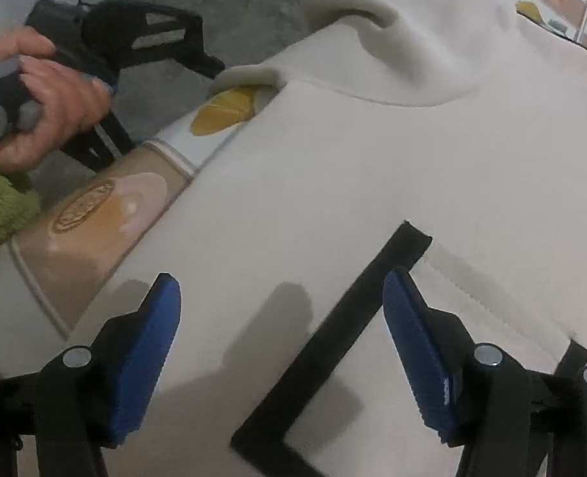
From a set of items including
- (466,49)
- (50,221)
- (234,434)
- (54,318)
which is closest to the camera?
(234,434)

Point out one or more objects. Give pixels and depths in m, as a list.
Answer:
- large cream jacket [478,174]: 0.191 m
- patterned cover [108,207]: 0.184 m

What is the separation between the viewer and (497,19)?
9.35 inches

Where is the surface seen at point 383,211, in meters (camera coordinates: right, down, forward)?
(0.041, -0.012, 0.180)

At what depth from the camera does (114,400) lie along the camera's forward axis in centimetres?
7.0

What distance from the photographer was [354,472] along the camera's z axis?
5.28 inches

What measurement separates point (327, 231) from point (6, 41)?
0.678 ft

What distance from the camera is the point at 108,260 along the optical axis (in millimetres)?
173

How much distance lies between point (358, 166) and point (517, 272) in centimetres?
9.5

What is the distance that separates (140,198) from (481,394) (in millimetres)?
170

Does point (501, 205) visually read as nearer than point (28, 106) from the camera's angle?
No

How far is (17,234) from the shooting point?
180mm

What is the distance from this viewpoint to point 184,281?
161mm

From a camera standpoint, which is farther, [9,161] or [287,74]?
[287,74]

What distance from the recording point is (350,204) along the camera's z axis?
181 mm

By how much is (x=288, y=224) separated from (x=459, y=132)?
10.8 centimetres

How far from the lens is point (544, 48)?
0.245 meters

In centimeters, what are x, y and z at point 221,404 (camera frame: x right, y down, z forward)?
(-2.7, 6.6, 14.5)
